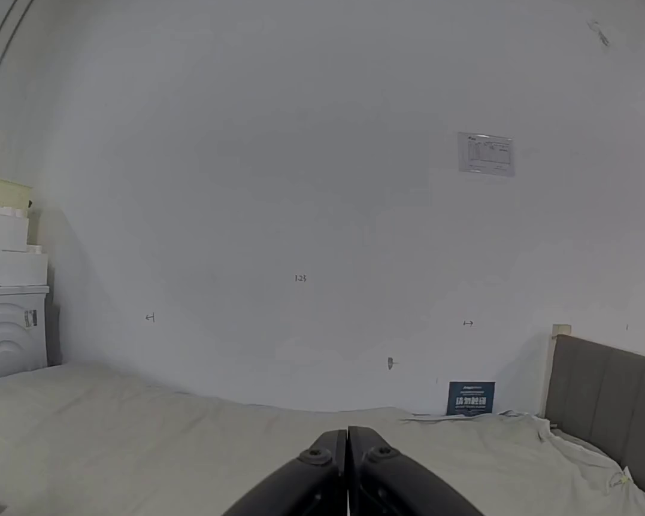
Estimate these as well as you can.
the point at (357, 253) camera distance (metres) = 1.199
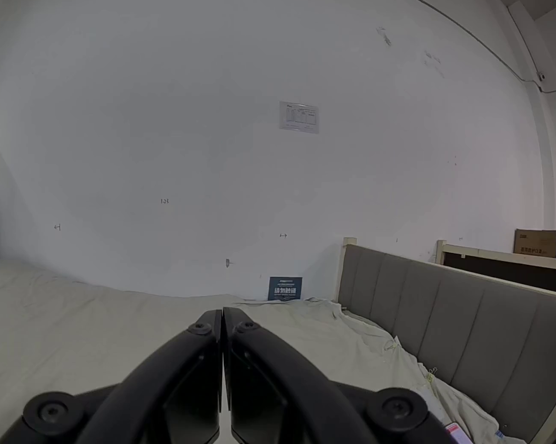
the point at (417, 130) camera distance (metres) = 1.445
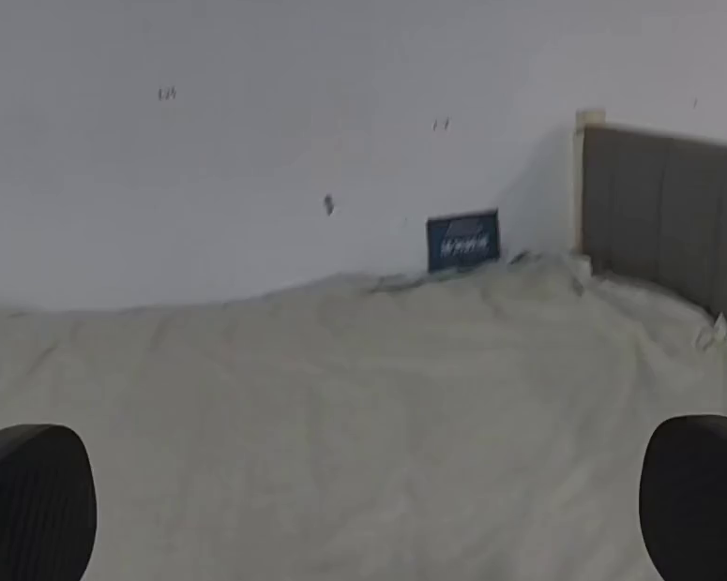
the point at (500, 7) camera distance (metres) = 1.065
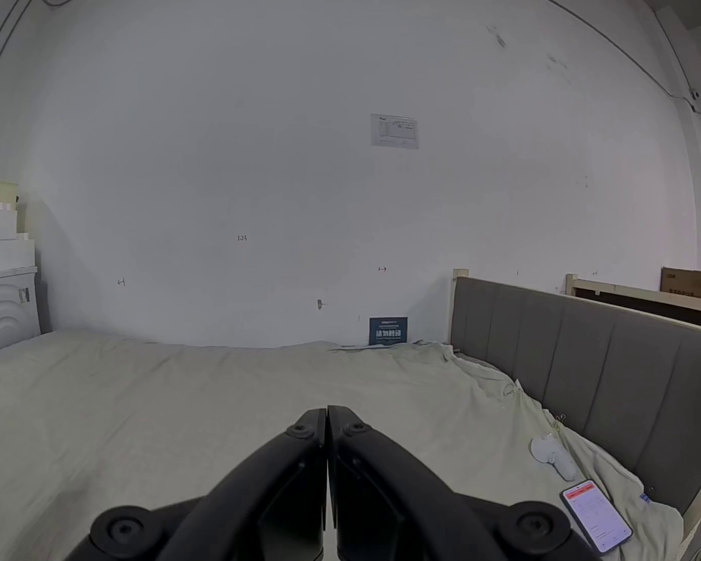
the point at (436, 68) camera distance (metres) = 1.199
